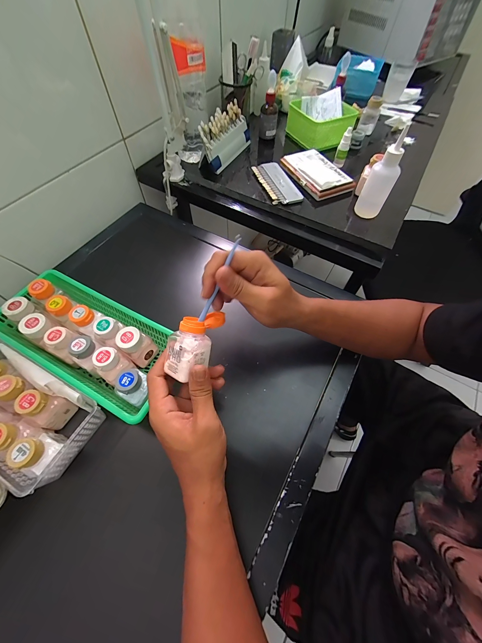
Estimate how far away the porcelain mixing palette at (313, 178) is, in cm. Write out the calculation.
Edge pixels: (289, 154), (341, 195)
Physical size across the view ≈ 14.3 cm
Size in the image = √((341 − 289)² + (195 − 154)²) = 66 px
Focal length ≈ 250 px
Depth = focal length × physical size / size in the image = 250 × 14.3 / 66 = 54.2 cm
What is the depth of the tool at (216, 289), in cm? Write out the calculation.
Edge pixels: (240, 236), (200, 322)
Physical size across the view ≈ 10.6 cm
Size in the image = √((240 − 200)² + (322 − 236)²) = 95 px
Depth = focal length × physical size / size in the image = 250 × 10.6 / 95 = 27.9 cm
